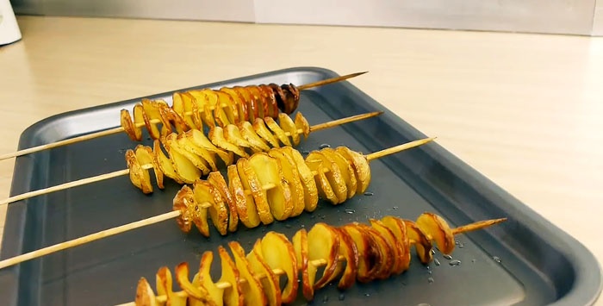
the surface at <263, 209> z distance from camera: 59.7 centimetres
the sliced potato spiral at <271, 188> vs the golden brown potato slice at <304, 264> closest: The golden brown potato slice
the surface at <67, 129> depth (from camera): 75.4 centimetres
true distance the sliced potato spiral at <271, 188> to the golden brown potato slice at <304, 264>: 9.3 centimetres
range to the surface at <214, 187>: 60.0 centimetres
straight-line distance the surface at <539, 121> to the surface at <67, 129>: 38.2 centimetres
